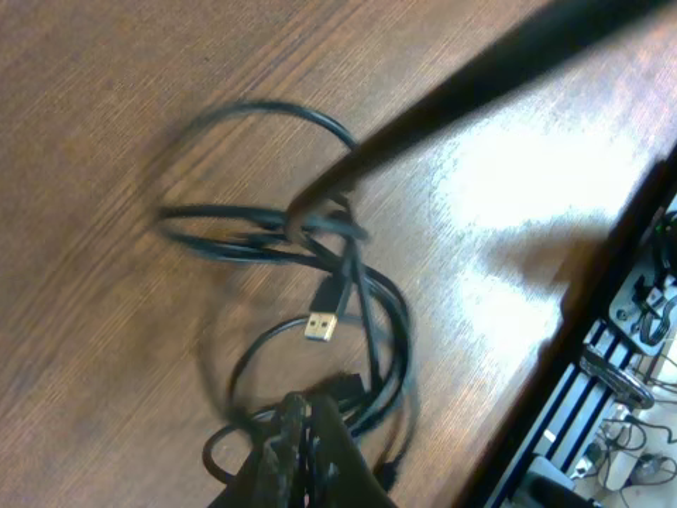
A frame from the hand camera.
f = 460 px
1. For alignment with the small connector at (330,289), is a rightward move of the end effector required? Answer yes or no.
yes
2. If the gripper moves 10cm in the direction it points, is it still short of the small connector at (330,289), or not? Answer yes or no.
yes
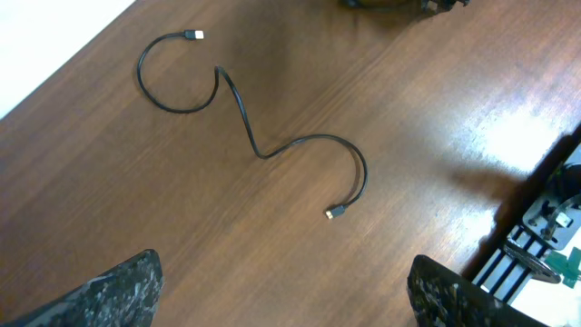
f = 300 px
3. For alignment with the small connector at (336,210), is a rightward move of the end effector required? Answer yes or no.
yes
4. If the gripper moves 13cm in the direction it points, is it still short of the small connector at (336,210), or not? Answer yes or no.
yes
